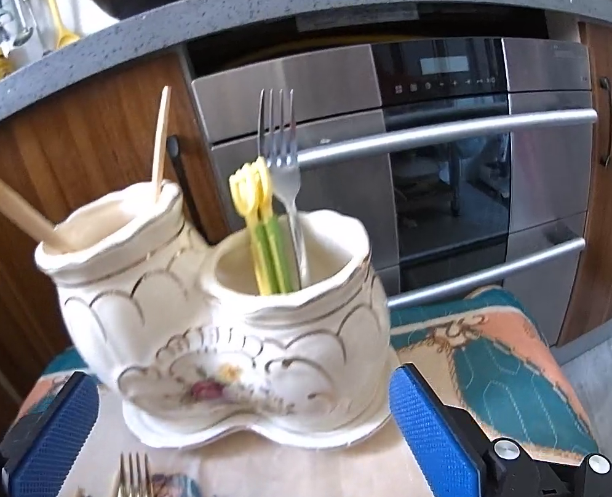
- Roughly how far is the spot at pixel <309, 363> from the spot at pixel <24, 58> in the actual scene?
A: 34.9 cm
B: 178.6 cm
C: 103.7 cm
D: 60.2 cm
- C
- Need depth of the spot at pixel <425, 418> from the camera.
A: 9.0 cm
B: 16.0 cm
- A
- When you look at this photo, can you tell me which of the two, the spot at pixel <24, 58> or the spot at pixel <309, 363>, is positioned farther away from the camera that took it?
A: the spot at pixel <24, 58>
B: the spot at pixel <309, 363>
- A
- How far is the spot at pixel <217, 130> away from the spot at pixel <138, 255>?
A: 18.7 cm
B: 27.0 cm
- B
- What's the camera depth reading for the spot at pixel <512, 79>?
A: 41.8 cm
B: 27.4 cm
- A
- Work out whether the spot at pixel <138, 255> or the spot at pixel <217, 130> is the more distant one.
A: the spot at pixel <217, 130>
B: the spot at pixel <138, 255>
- A
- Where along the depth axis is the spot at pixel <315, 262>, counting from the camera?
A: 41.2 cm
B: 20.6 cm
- B
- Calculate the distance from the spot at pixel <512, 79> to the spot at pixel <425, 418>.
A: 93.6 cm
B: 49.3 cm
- B
